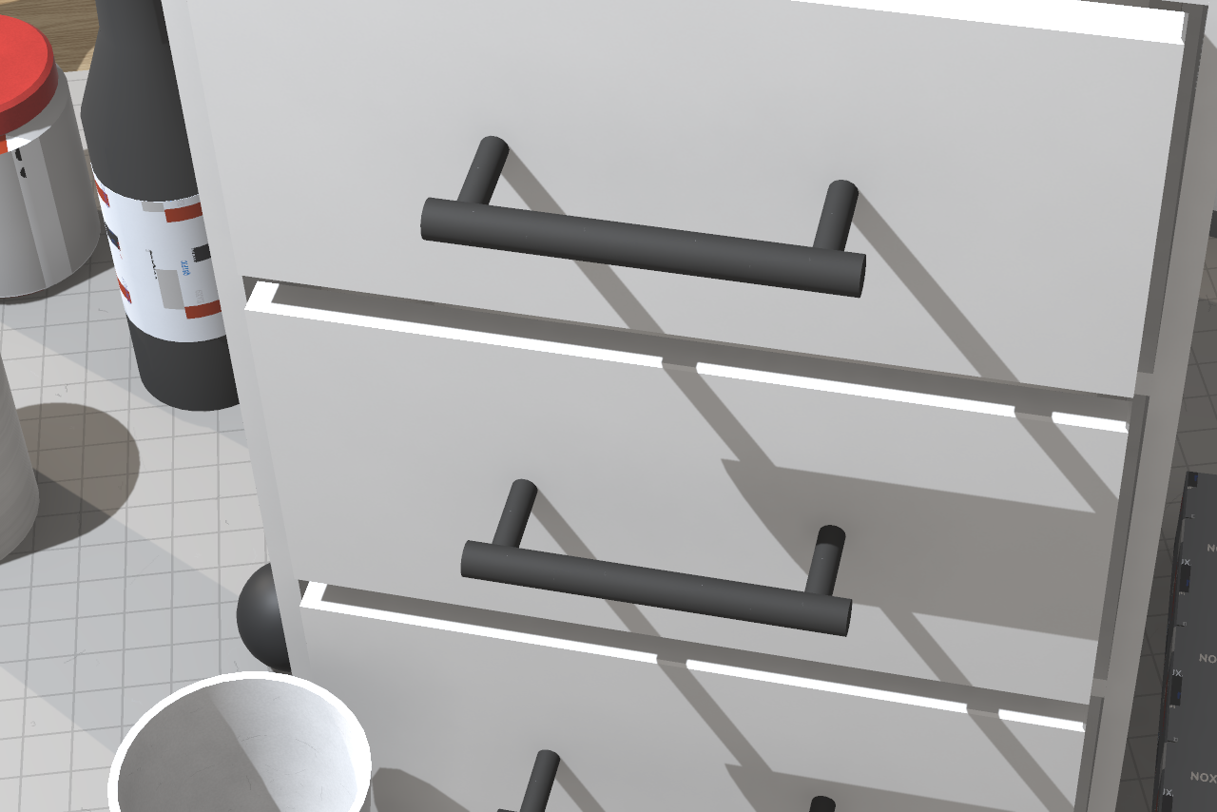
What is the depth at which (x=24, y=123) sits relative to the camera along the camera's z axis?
1.111m

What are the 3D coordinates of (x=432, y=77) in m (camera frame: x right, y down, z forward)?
(-0.045, -0.084, 0.702)

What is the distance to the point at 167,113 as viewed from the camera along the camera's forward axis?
1015 mm

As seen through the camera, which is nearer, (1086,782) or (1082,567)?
(1082,567)

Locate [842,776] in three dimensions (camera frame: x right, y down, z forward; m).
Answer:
(0.075, 0.118, 0.876)

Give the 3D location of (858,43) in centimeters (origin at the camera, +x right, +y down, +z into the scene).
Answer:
(6.0, -8.8, 66.3)

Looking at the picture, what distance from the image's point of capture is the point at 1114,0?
2.763 feet

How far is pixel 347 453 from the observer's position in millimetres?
818

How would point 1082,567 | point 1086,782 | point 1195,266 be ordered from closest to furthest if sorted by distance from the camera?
1. point 1195,266
2. point 1082,567
3. point 1086,782

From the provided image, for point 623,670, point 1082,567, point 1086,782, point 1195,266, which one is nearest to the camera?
point 1195,266

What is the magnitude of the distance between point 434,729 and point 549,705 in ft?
0.155

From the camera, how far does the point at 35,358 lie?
114.6 cm

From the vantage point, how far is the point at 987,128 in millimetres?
672

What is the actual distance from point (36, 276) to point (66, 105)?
77 millimetres

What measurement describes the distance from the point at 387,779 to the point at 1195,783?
0.274 metres

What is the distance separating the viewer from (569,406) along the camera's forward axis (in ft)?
2.559

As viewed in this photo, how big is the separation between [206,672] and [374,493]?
0.225m

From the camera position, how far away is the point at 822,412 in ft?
2.486

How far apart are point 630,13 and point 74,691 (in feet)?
1.487

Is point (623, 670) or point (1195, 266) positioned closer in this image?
point (1195, 266)

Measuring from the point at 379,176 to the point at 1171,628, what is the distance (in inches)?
15.34

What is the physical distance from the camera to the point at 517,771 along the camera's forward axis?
91.6 cm
